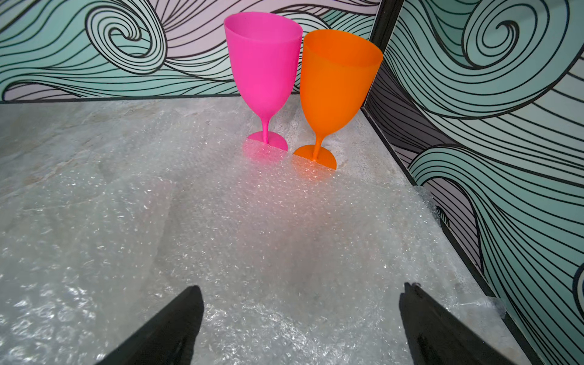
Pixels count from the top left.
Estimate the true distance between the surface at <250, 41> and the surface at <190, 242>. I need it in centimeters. 21.3
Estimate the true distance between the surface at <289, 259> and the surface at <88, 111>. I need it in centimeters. 40.8
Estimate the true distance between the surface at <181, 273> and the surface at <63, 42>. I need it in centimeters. 42.3
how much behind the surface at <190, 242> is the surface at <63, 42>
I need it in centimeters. 10.4
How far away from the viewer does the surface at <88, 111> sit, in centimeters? 34.5
